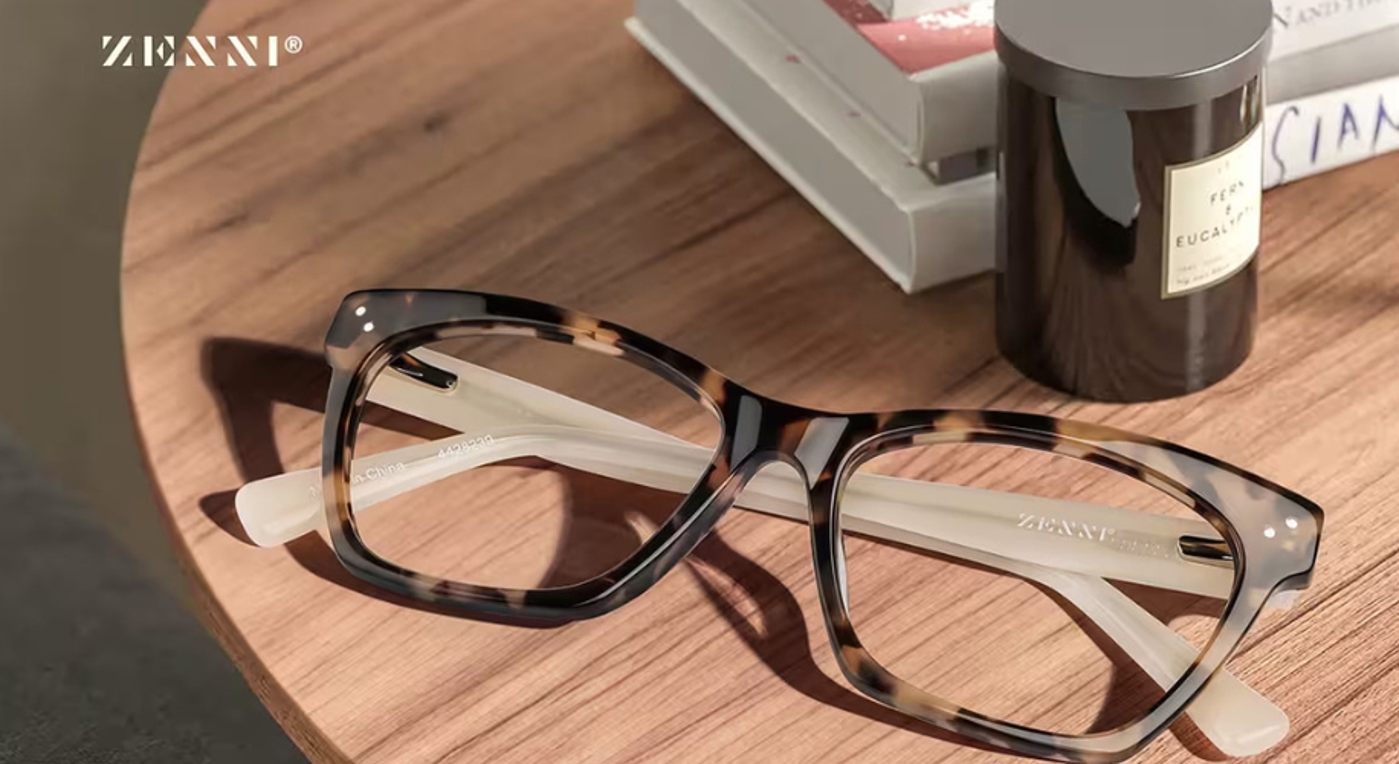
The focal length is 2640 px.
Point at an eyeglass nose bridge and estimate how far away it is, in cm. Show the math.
Location: (784, 436)
Edges: (726, 424), (845, 446)
Apparent size = sqrt((845 - 726)^2 + (446 - 424)^2) = 121 px
Actual size: about 1.9 cm
Depth = focal length * actual size / apparent size = 2640 * 1.9 / 121 = 41.5 cm
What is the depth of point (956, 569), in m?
0.407
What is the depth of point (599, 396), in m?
0.441
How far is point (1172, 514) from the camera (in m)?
0.407
